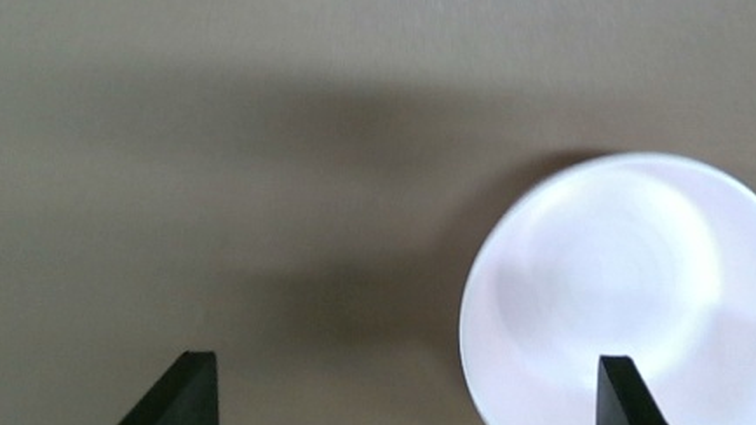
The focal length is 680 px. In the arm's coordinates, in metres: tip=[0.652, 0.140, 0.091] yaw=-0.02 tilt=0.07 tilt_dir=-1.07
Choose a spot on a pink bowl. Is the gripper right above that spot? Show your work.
Pink bowl: at (638, 300)
Spot straight below the gripper: (415, 238)
Offset right in the picture ~ 0.088 m
Offset up in the picture ~ -0.028 m
Picture right, in the arm's axes = (cos(yaw), sin(yaw)) = (cos(-0.02), sin(-0.02)) = (1.000, -0.020)
Picture up, in the arm's axes = (-sin(yaw), cos(yaw)) = (0.020, 1.000)
Move = offset right * picture right + offset up * picture up = 0.088 * (1.000, -0.020) + (-0.028) * (0.020, 1.000) = (0.087, -0.030) m
Target = tip + move = (0.652, 0.140) + (0.087, -0.030) = (0.739, 0.110) m
Distance to move = sqrt(0.087**2 + (-0.030)**2) = 0.092 m
Lined up (within 0.02 m)? 0.092 >= 0.02, so no
